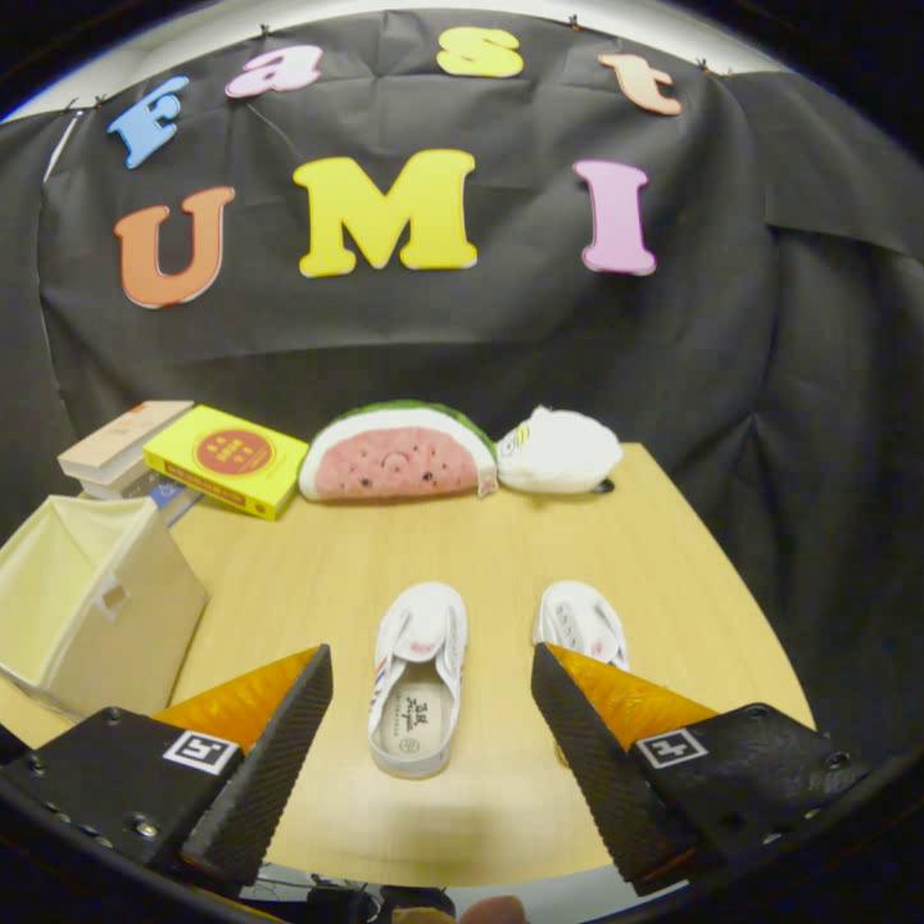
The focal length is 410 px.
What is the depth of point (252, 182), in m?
0.570
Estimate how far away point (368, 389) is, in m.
0.827
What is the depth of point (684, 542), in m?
0.505
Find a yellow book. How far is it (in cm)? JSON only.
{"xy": [227, 460], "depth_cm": 60.7}
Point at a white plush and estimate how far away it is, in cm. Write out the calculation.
Location: (558, 449)
Opposite edges: (496, 450), (623, 450)
Size in the image = 623 − 496 = 127 px
Physical size ≈ 20.0 cm
Depth = focal length × physical size ÷ size in the image = 410 × 20.0 ÷ 127 = 64.6 cm
